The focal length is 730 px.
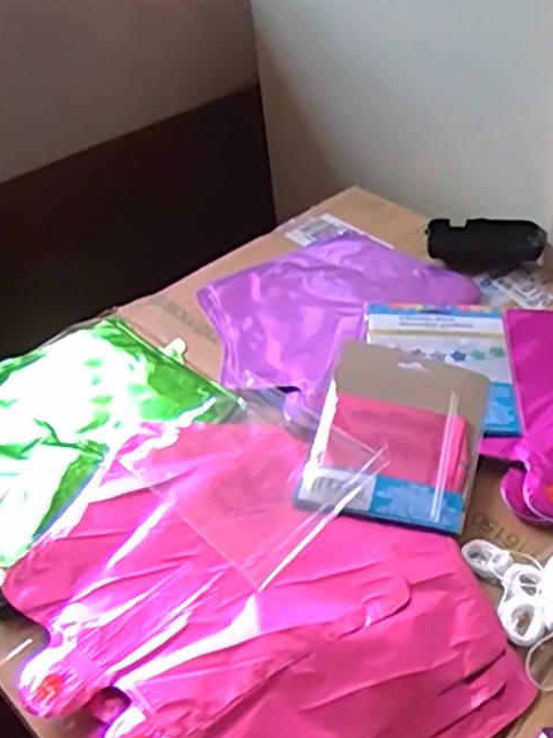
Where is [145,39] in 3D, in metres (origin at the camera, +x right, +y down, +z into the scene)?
(-0.211, -0.536, 1.276)

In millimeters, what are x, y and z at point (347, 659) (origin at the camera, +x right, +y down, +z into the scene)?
(40, 167, 400)

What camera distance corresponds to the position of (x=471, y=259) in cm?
72.5

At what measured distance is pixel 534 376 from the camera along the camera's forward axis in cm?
56.8

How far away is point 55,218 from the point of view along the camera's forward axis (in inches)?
39.12

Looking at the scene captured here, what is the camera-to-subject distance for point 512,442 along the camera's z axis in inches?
20.33

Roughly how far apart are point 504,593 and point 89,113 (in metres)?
1.13

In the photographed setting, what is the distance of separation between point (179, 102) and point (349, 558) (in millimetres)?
1160

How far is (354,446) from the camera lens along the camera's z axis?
514mm

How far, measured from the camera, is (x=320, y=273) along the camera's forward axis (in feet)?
2.34

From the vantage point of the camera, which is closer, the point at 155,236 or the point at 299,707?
the point at 299,707

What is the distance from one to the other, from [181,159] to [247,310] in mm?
461

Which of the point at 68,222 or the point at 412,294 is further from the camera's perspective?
the point at 68,222

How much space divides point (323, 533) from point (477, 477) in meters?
0.12

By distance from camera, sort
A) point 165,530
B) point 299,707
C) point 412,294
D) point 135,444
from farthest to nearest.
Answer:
point 412,294, point 135,444, point 165,530, point 299,707

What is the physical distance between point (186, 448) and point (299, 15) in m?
0.74

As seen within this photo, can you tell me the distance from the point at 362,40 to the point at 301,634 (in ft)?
3.02

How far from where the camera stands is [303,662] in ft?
1.32

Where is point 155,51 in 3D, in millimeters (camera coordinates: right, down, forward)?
(-200, -530, 1310)

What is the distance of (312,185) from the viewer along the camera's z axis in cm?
116.4

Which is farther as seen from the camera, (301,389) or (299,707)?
(301,389)

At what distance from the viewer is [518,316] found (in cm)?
64.1

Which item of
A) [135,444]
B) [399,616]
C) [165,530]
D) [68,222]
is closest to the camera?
[399,616]
